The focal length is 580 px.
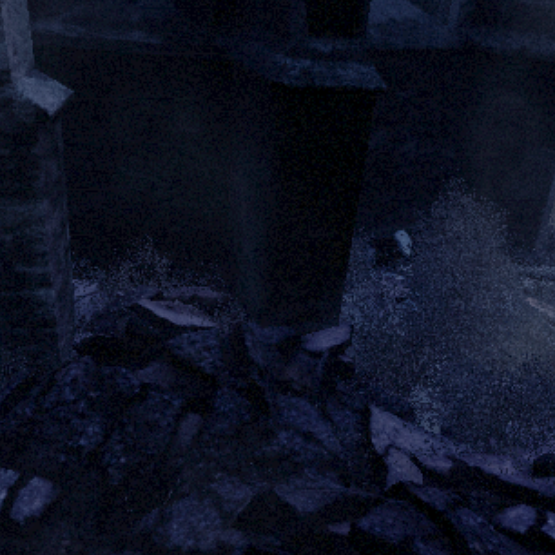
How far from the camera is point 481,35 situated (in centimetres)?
587

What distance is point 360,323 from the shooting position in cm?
504

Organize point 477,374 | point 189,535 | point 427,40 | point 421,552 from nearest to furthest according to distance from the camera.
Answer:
point 421,552 → point 189,535 → point 477,374 → point 427,40

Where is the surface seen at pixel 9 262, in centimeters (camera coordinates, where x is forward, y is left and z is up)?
(355, 170, 11)

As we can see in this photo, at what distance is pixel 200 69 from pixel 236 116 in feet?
1.59

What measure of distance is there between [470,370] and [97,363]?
2.51 meters

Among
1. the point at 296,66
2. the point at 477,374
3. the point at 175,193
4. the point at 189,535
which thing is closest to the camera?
the point at 189,535

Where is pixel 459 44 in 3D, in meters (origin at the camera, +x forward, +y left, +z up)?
(5.85, -1.85, 2.41)

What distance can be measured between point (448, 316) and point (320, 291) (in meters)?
1.22

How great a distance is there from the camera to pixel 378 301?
542 centimetres

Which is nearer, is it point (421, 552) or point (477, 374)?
point (421, 552)

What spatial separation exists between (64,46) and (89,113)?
1.96 ft

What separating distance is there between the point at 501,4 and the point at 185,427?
5058 millimetres

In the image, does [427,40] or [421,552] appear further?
[427,40]

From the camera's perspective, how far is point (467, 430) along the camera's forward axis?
4310 millimetres

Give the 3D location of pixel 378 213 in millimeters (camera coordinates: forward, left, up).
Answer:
(6104, -1011, 708)

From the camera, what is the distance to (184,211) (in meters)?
5.16

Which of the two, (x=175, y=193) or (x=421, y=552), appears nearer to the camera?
(x=421, y=552)

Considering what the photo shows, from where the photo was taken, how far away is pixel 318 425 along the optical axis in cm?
374

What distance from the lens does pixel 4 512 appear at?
9.28 feet

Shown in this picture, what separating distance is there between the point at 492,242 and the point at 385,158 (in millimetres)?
1605

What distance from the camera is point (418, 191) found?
631 centimetres

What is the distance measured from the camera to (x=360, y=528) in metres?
2.85
